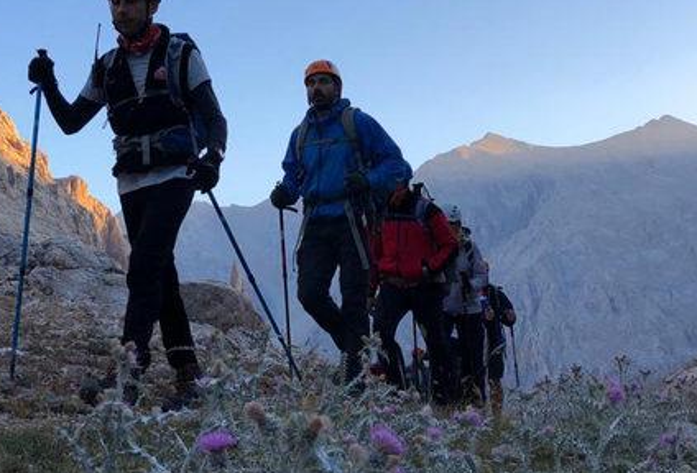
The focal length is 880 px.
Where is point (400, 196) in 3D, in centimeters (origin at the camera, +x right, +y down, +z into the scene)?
(46, -36, 789)

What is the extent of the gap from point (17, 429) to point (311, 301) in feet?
9.00

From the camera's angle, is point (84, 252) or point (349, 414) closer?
point (349, 414)

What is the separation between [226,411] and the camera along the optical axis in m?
2.14

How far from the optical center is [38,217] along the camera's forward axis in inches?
2286

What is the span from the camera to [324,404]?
117 inches

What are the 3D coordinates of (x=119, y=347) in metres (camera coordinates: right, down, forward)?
(-0.49, 0.24, 1.91)

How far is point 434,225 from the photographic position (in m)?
7.68

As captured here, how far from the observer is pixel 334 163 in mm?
6944

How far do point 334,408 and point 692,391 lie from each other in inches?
224

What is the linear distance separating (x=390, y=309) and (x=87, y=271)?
10.8 metres

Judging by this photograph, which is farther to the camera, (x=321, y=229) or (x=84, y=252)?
(x=84, y=252)

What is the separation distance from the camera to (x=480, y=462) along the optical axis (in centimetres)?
379

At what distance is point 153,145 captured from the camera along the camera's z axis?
5.74m

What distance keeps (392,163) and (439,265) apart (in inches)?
42.5

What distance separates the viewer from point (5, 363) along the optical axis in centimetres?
677

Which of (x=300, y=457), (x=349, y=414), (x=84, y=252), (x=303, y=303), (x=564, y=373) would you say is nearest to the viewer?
(x=300, y=457)

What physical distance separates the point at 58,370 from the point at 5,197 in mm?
52529

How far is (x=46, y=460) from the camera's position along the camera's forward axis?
13.0ft

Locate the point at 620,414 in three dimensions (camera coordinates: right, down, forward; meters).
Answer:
(0.91, 0.59, 2.97)

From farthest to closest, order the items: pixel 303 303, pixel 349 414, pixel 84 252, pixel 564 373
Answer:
pixel 84 252 → pixel 303 303 → pixel 564 373 → pixel 349 414

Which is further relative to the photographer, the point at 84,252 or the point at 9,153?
the point at 9,153

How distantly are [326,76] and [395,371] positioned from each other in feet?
8.14
